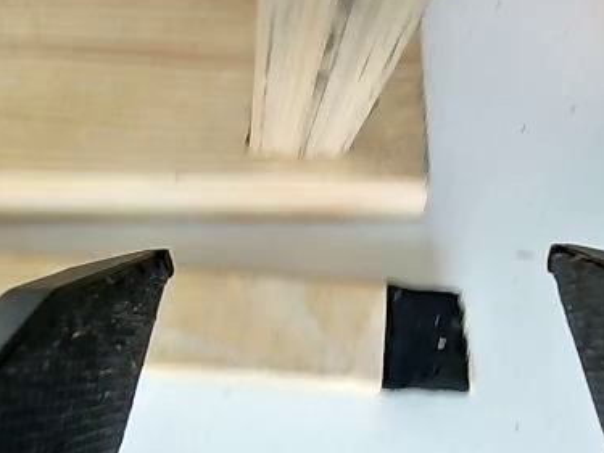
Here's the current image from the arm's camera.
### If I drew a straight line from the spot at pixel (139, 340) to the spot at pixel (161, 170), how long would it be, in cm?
10.8cm

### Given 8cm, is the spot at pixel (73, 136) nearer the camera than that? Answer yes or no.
No

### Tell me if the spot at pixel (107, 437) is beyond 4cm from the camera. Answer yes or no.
Yes

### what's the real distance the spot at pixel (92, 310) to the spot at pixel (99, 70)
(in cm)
16.0cm

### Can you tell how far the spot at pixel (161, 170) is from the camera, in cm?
18.8cm

